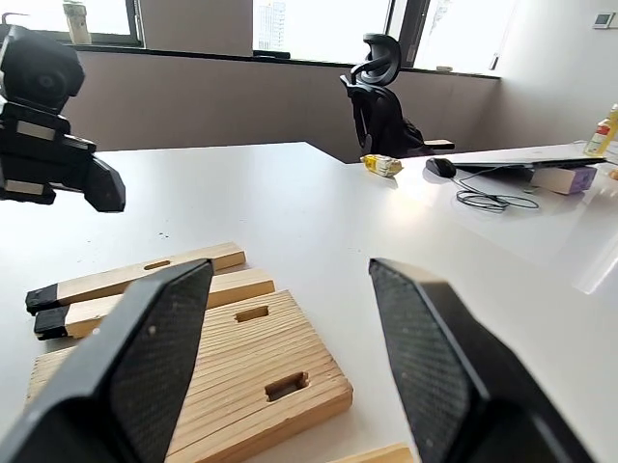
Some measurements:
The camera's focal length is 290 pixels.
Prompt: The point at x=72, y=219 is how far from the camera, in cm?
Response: 44.2cm

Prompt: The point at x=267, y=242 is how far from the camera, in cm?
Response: 44.4cm

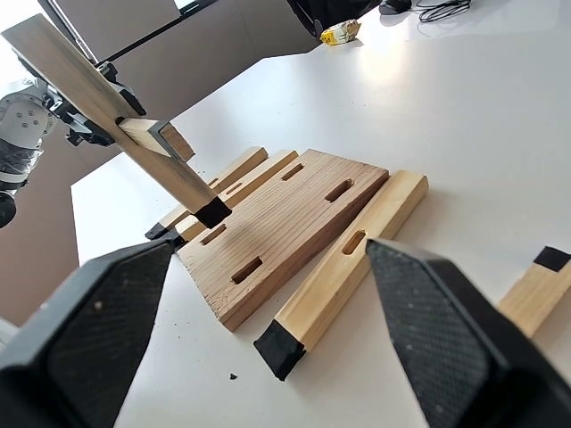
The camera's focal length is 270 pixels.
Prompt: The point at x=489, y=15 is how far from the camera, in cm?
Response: 50.1cm

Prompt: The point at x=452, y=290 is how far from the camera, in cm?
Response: 6.1cm

